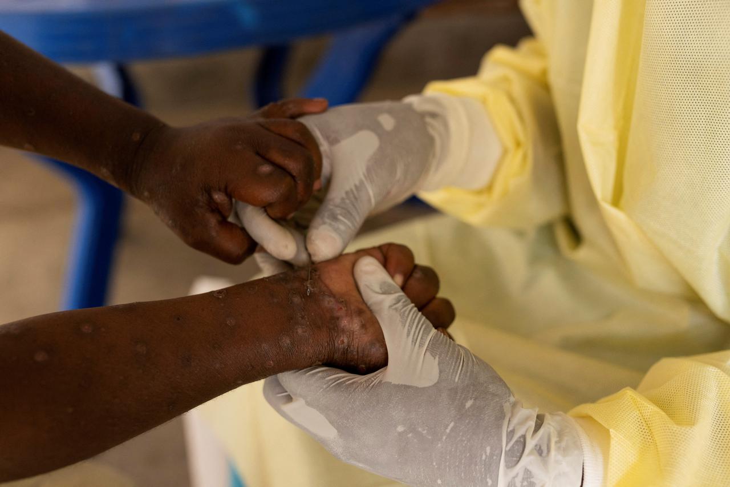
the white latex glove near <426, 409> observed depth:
44.5 cm
